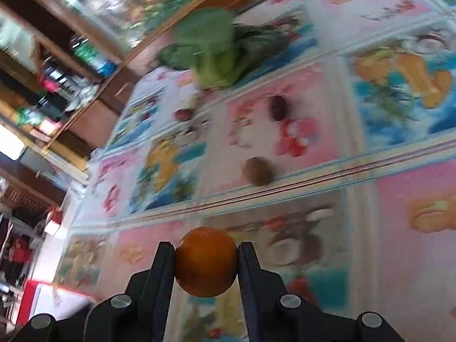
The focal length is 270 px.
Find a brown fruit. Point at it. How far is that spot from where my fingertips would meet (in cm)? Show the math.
Where the fingertips would meet: pixel (207, 254), depth ~ 12.9 cm
Brown fruit: pixel (207, 254), depth ~ 11.0 cm
Ahead = object depth - fingertip depth = 11.0 - 12.9 = -1.9 cm
Right of the fingertips ~ 0.0 cm
Down from the fingertips ~ -0.5 cm
Straight-line distance = sqrt(ahead**2 + right**2 + down**2) = sqrt((-1.9)**2 + 0.0**2 + (-0.5)**2) = 2.0 cm
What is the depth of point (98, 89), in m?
1.35
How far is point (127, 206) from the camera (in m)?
0.35
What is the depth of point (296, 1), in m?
0.33
